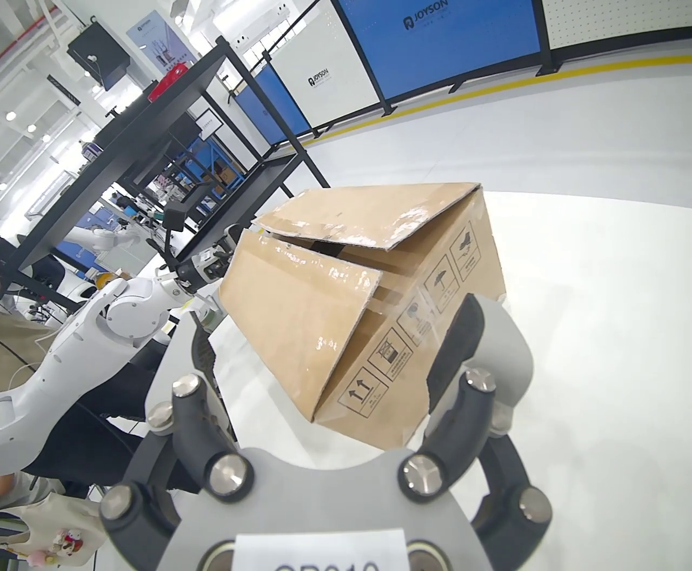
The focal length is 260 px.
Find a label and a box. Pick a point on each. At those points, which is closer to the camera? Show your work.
Label: pixel (357, 550), depth ≈ 4.5 cm
Box: pixel (349, 327), depth ≈ 18.6 cm
Compare the depths: 4.5 < 18.6
Closer to the camera: label
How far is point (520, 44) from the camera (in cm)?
157.7
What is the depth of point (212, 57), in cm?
65.4
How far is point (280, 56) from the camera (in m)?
2.899
